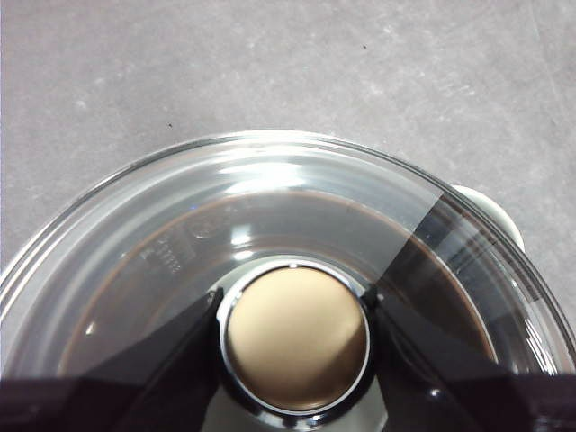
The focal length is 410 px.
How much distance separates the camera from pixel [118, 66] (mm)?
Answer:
429
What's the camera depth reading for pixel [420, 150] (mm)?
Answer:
403
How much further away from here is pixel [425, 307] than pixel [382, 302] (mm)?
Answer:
54
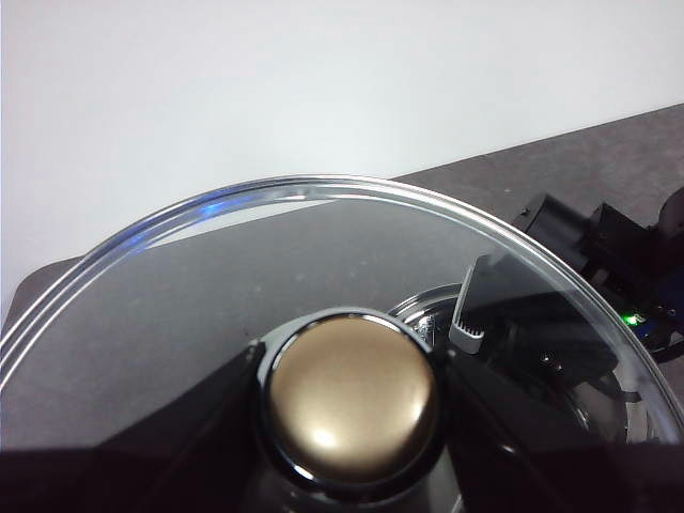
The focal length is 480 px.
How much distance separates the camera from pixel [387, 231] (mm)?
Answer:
815
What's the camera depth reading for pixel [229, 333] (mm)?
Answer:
675
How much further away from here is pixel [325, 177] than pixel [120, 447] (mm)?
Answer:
137
